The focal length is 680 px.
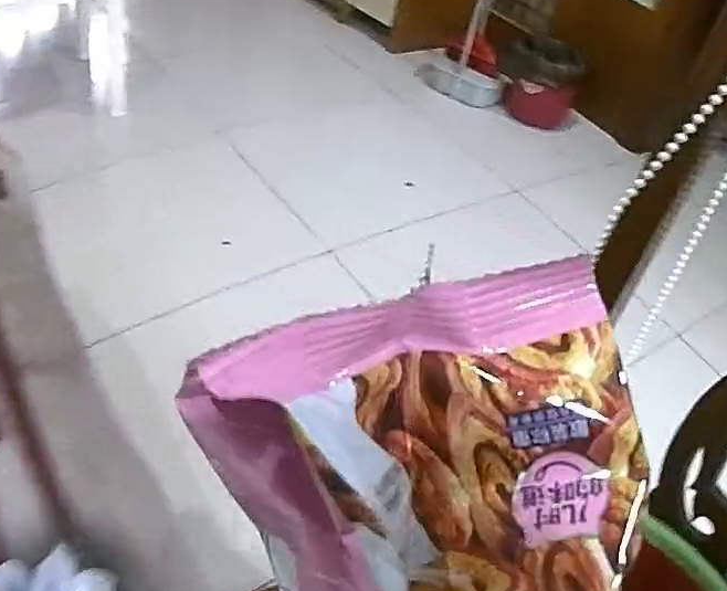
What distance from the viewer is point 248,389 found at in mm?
101

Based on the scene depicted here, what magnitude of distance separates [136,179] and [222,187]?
9.13 inches

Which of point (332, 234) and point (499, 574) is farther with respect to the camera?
point (332, 234)

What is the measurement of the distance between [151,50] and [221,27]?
30.7 centimetres

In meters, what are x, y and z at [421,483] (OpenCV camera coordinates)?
(0.009, 0.028, 0.100)

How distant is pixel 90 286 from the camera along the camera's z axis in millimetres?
1371

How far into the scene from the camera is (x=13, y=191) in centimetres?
41.1

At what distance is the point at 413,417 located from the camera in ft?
0.340

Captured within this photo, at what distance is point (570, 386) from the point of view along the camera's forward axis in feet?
0.352

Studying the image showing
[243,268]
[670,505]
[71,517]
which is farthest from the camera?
[243,268]

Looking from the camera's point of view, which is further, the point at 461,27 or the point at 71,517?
the point at 461,27

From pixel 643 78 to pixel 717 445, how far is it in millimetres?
1884

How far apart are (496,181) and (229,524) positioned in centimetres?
118.3

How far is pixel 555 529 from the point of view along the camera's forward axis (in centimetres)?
9.7

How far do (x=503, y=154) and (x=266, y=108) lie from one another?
703 millimetres

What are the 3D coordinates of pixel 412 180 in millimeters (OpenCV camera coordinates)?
(122, -302, 1768)

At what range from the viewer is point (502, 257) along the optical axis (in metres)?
1.582

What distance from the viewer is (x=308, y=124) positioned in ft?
6.325

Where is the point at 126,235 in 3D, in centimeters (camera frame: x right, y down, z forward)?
(-54.4, -15.2, 150.1)

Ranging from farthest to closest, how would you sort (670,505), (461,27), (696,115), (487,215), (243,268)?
(461,27) → (487,215) → (243,268) → (670,505) → (696,115)

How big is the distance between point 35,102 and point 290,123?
840mm

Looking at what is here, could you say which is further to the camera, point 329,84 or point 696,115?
point 329,84

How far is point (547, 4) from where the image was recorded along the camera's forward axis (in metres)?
2.103
